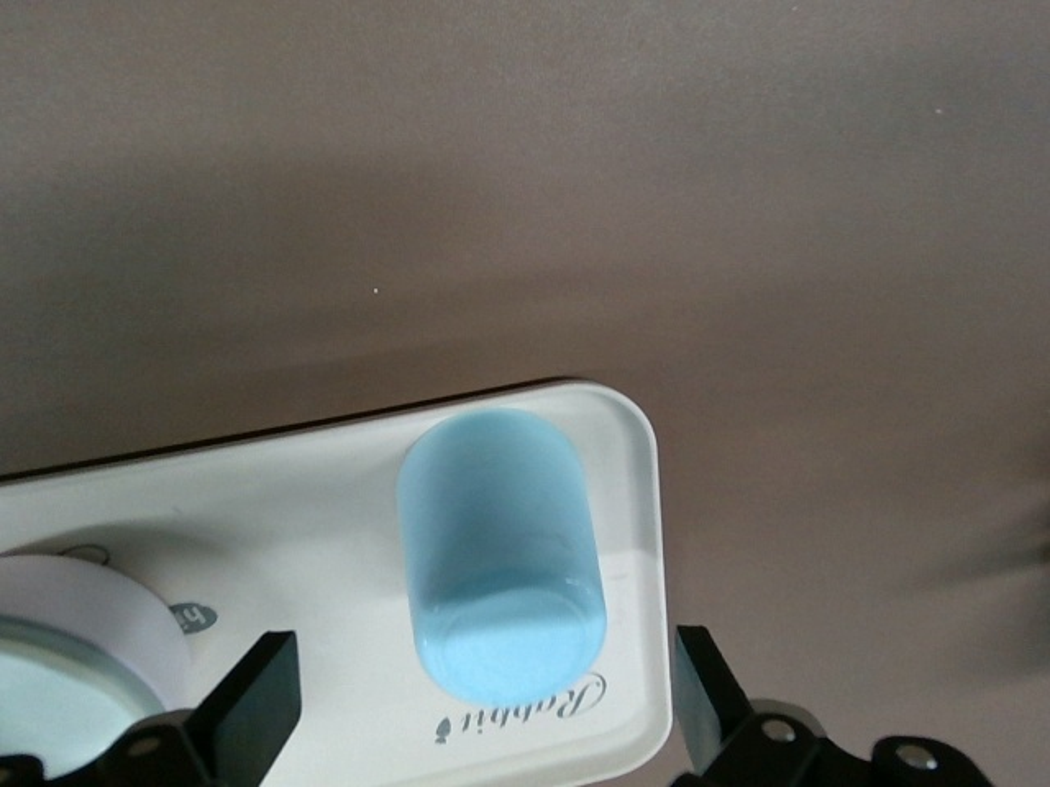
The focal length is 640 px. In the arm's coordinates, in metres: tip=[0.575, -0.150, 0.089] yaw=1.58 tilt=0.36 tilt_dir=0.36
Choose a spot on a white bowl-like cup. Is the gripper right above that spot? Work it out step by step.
White bowl-like cup: pixel (74, 648)
Where the gripper would land: (490, 640)
Offset right in the picture ~ -0.131 m
Offset up in the picture ~ -0.028 m
Picture right, in the arm's axes = (cos(yaw), sin(yaw)) = (cos(1.58), sin(1.58)) = (-0.009, 1.000)
Picture up, in the arm's axes = (-sin(yaw), cos(yaw)) = (-1.000, -0.009)
Move = offset right * picture right + offset up * picture up = -0.131 * (-0.009, 1.000) + (-0.028) * (-1.000, -0.009) = (0.029, -0.131) m
Goal = tip + move = (0.575, -0.150) + (0.029, -0.131) = (0.604, -0.281) m
Length of the move = sqrt(0.029**2 + (-0.131)**2) = 0.134 m
Lined up (within 0.02 m)? 0.134 >= 0.02, so no
